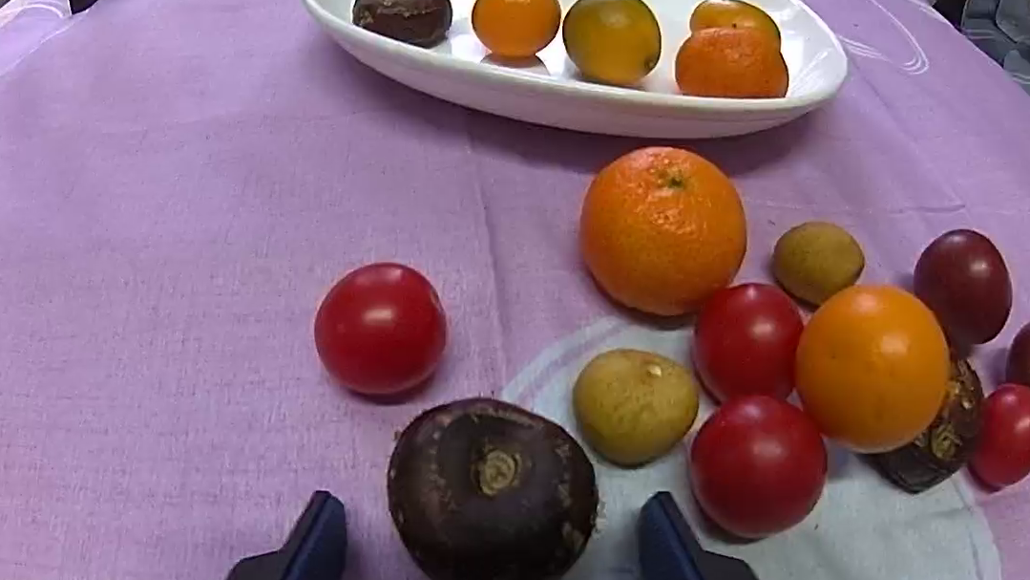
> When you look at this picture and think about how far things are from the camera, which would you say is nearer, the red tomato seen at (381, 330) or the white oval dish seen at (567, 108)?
red tomato
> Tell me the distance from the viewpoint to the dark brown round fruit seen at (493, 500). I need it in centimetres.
10.9
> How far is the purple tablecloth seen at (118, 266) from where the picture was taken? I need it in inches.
6.2
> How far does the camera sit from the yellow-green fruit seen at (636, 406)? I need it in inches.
4.7
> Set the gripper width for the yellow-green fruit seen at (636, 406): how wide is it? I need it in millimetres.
27
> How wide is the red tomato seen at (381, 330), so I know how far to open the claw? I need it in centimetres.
3.1
